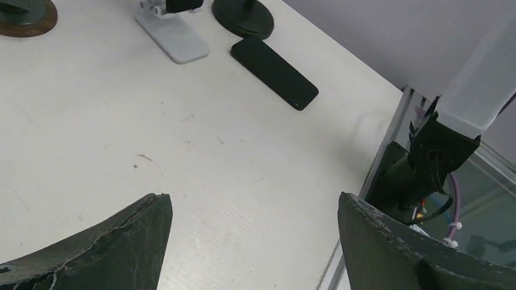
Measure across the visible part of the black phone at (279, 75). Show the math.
Actual span: about 14.6 cm
Opposite edges: (239, 41), (310, 102)
Span in the image = sqrt((310 - 239)^2 + (102 - 41)^2) = 94 px
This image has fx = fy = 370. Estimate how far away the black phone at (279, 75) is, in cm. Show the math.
Distance from the camera = focal length * actual span / span in the image = 370 * 14.6 / 94 = 57.5 cm
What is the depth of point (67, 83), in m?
0.41
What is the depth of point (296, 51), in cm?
64.3
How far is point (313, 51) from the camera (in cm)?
66.7
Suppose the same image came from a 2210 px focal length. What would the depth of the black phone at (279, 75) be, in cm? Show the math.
Distance from the camera = focal length * actual span / span in the image = 2210 * 14.6 / 94 = 343.3 cm
